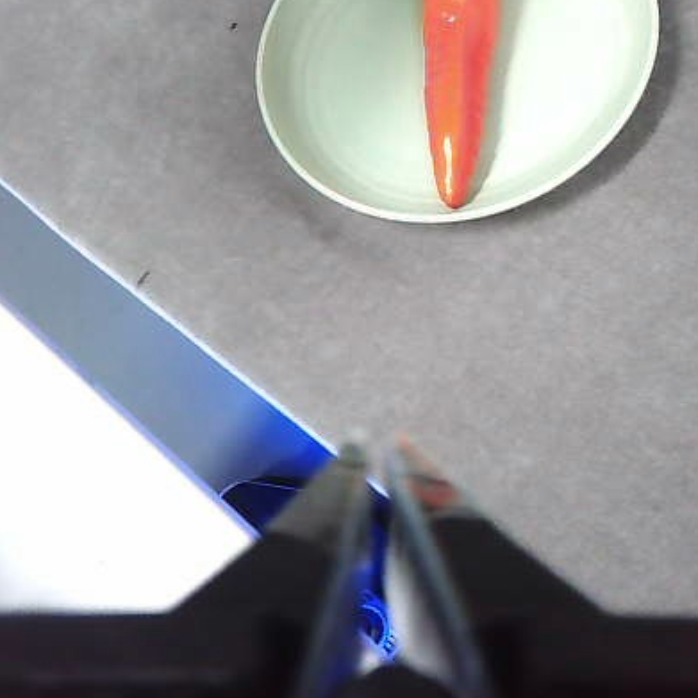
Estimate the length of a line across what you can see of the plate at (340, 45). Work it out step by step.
Physical span ≈ 20.1 cm
Edges: (255, 68), (657, 38)
Apparent span = √((657 - 255)² + (68 - 38)²) = 403 px
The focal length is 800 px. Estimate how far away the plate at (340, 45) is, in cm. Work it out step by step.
Depth = focal length × physical span / apparent span = 800 × 20.1 / 403 = 39.9 cm
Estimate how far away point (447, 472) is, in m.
0.35
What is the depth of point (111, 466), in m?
0.38
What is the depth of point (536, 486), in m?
0.34
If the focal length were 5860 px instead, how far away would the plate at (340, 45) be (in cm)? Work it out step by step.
Depth = focal length × physical span / apparent span = 5860 × 20.1 / 403 = 292.3 cm
